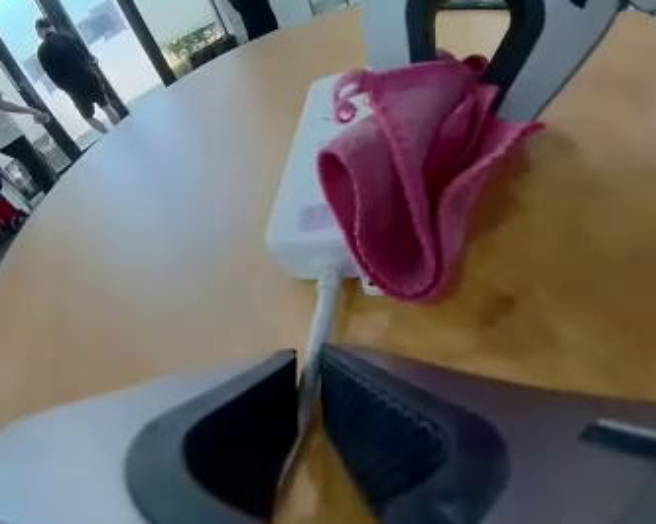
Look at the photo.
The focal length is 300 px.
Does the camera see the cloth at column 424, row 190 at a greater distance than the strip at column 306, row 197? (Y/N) N.
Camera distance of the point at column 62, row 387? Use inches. 5.9 inches.
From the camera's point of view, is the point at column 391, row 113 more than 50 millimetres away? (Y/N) Y.
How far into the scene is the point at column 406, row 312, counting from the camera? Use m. 0.129 metres.
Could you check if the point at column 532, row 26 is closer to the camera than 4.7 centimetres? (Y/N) N.
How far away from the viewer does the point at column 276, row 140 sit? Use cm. 24.3 centimetres.
